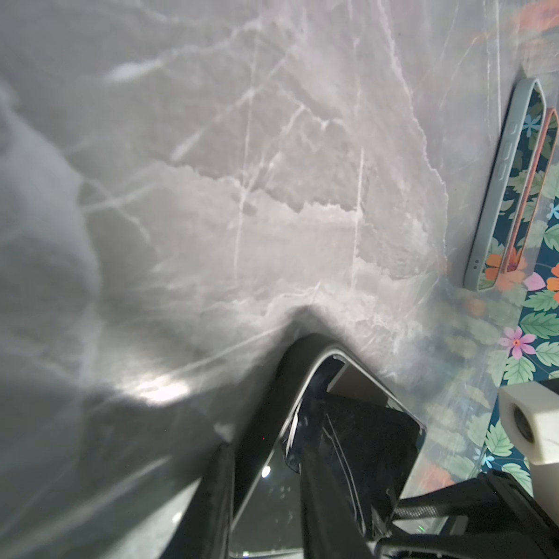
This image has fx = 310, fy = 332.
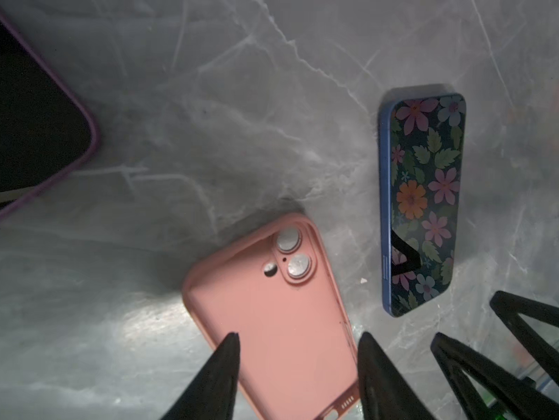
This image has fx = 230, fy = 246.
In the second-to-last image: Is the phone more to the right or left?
Right
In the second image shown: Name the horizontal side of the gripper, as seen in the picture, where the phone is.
Right
